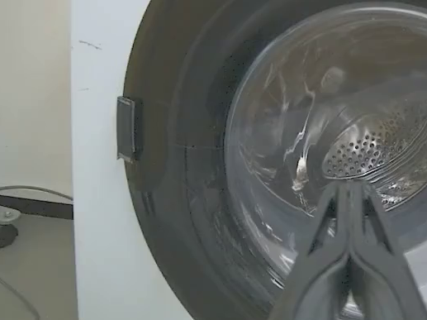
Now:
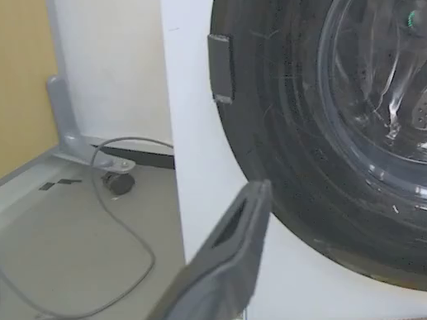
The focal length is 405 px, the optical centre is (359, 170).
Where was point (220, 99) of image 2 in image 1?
[124, 159]
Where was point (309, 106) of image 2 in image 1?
[217, 166]
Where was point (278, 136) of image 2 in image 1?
[185, 196]
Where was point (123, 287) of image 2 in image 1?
out of view
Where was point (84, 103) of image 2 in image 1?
out of view
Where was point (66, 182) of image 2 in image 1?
out of view
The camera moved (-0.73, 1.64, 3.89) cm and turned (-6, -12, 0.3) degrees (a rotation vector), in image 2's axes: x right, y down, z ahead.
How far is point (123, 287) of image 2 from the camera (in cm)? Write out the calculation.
Same point in image 1: out of view, so can't triangulate
Depth ≈ 73.8 cm
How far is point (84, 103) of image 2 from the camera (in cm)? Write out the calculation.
Same point in image 1: out of view, so can't triangulate
Depth ≈ 101.9 cm
